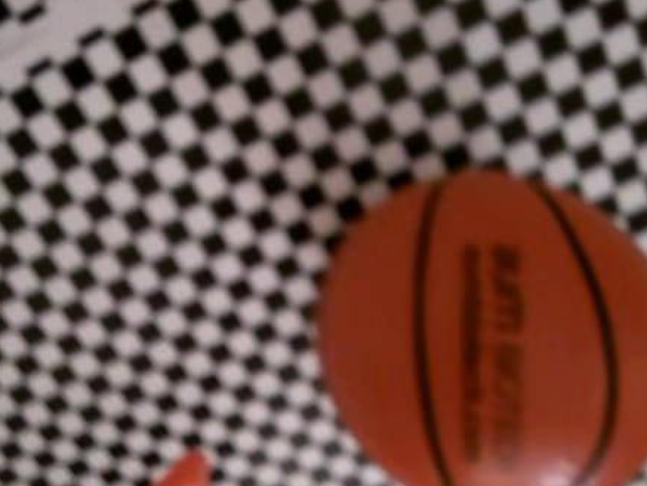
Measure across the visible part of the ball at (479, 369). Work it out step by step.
Physical size ≈ 5.4 cm
Edges: (398, 479), (599, 211)
Apparent size = sqrt((599 - 398)^2 + (479 - 211)^2) = 335 px
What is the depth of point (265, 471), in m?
0.157
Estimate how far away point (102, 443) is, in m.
0.151
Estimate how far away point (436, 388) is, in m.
0.076
